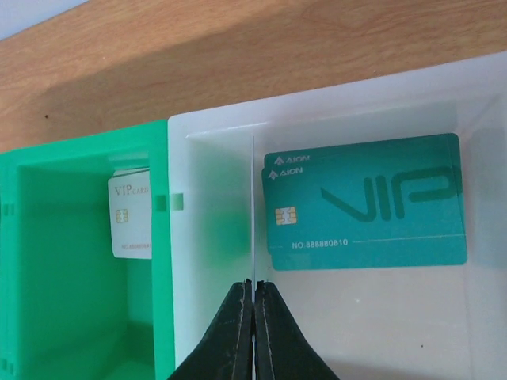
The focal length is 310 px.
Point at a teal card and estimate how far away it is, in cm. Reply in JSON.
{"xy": [368, 205], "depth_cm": 13.7}
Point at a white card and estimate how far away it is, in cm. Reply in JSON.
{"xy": [129, 189], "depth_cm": 21.0}
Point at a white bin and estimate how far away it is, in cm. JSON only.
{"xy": [423, 322], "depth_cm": 15.1}
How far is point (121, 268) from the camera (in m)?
0.232
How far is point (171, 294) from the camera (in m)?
0.124
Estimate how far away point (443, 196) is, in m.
0.124
